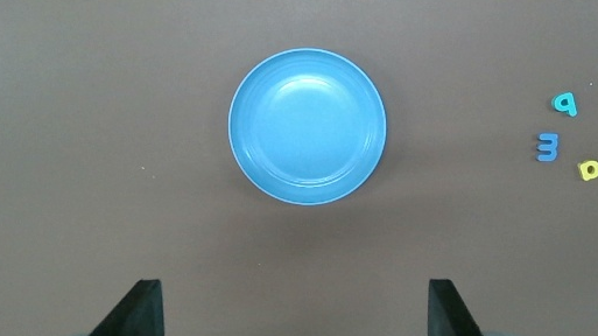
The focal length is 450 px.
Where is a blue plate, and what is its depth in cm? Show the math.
Position in the image: (307, 119)
Endpoints: (229, 127), (385, 127)
Span in pixels = 385 − 229 = 156 px
Real span ≈ 19.4 cm
Distance = focal length × real span ÷ span in pixels = 450 × 19.4 ÷ 156 = 56.0 cm
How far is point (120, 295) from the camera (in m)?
0.618
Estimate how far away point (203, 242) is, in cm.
60.7
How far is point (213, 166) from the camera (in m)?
0.595
